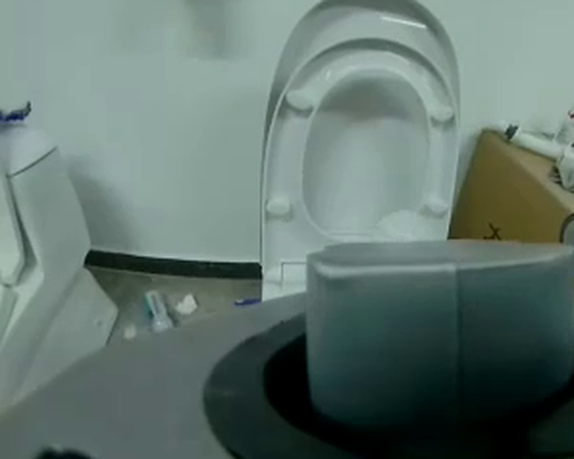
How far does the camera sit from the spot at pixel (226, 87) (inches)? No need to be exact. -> The camera is 29 inches from the spot at pixel (226, 87).
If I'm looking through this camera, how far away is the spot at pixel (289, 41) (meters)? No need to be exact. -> Its depth is about 0.42 meters.
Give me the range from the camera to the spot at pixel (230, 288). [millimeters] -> Roughly 1193 millimeters.
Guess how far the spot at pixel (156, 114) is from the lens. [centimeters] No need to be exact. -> Roughly 80 centimeters.
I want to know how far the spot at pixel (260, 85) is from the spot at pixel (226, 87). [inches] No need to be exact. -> The distance is about 4 inches.
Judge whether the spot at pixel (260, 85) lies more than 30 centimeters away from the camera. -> yes
